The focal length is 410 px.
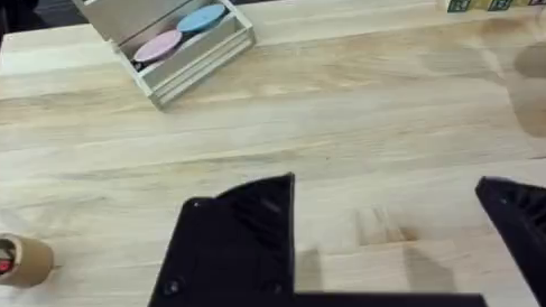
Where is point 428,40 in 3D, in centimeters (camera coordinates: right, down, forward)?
(23.5, -17.0, 60.1)

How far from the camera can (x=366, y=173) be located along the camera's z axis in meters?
0.54

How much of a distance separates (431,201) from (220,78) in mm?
353

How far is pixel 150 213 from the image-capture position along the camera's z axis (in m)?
0.56

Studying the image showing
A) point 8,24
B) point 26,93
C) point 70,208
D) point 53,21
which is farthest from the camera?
point 53,21

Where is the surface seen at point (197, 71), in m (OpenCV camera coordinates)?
(-0.113, -0.125, 0.627)

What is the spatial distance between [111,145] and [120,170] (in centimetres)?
4.6

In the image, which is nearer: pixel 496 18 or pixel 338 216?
pixel 338 216

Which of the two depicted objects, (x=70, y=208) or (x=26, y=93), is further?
(x=26, y=93)

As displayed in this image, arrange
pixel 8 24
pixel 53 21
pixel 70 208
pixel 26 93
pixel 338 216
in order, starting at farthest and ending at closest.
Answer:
pixel 53 21, pixel 8 24, pixel 26 93, pixel 70 208, pixel 338 216

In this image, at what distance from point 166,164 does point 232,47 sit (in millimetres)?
204

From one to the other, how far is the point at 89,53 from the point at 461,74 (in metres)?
0.59

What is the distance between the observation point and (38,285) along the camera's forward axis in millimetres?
548

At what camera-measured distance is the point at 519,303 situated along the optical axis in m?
0.46

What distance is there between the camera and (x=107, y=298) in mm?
528

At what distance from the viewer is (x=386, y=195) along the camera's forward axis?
524mm

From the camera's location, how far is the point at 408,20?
2.034 feet

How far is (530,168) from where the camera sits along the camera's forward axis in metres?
0.51

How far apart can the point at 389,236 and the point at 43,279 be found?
0.45 m

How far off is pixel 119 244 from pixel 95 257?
0.110 feet

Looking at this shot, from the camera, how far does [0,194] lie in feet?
1.99

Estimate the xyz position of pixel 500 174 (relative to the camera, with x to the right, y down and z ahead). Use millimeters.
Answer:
(293, 27, 509)

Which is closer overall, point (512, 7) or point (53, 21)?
point (512, 7)
